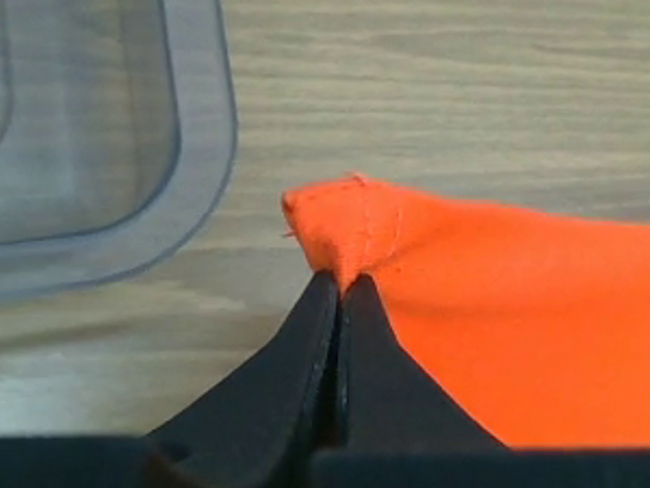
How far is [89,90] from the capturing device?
1.014ft

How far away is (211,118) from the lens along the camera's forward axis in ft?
0.741

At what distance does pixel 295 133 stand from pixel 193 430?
249 millimetres

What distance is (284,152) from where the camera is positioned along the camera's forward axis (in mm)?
322

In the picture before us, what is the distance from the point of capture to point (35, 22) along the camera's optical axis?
31.0 cm

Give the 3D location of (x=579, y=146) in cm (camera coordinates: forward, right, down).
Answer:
(35.5, 10.9, -4.2)

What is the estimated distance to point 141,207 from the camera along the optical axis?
0.219 meters

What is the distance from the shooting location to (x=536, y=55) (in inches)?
14.18

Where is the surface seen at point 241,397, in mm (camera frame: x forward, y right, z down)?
(92, -9, 16)

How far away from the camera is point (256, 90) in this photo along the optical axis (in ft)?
1.066

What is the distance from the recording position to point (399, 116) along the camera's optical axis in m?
0.338

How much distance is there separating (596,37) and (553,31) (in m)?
0.022

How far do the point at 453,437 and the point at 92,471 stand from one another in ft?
0.169

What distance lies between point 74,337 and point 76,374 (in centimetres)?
1.2

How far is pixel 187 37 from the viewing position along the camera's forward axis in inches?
9.09

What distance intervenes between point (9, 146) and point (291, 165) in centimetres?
9.9

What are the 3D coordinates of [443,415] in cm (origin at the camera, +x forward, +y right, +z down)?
(8.6, 1.2, 1.7)

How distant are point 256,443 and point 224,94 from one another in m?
0.161
